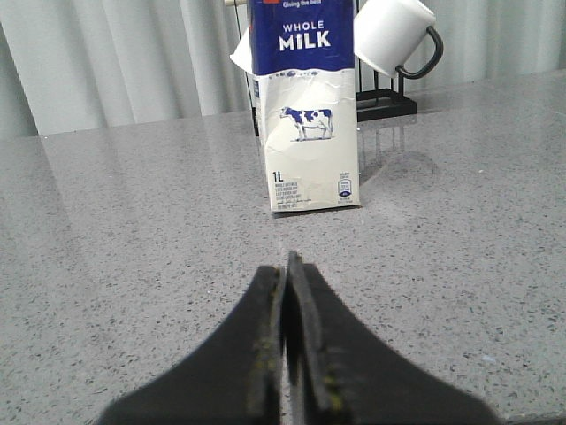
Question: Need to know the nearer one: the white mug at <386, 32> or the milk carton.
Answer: milk carton

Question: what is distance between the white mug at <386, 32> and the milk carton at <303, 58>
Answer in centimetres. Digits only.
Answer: 26.8

